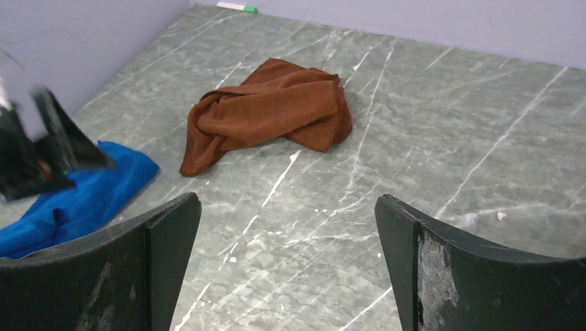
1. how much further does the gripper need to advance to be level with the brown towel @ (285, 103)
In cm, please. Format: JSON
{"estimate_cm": 26.2}
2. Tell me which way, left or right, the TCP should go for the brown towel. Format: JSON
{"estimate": "left"}
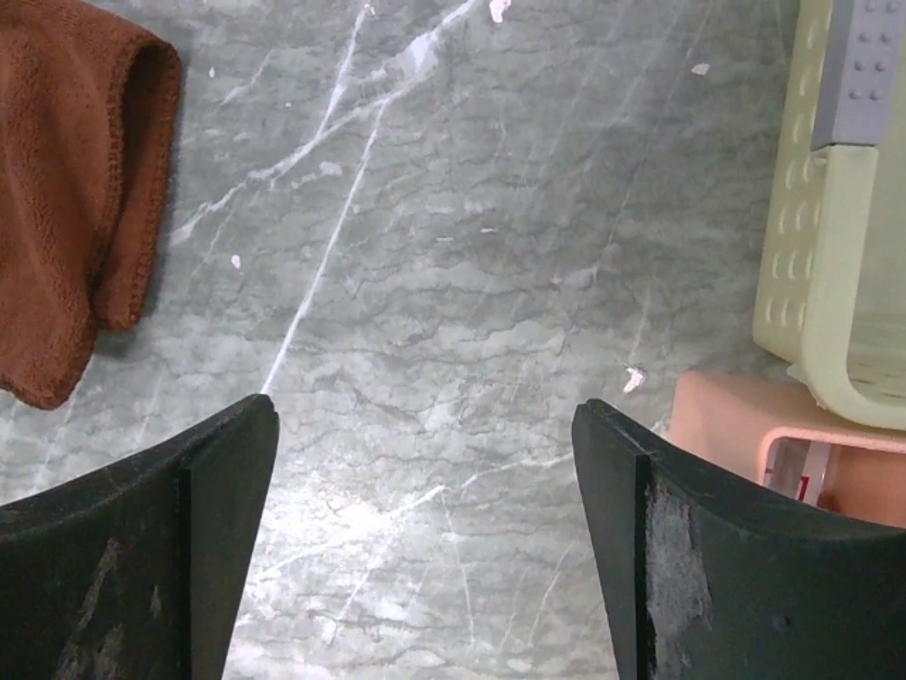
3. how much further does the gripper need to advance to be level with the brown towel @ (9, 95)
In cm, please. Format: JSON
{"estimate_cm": 14.6}
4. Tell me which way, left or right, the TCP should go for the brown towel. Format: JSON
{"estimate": "left"}
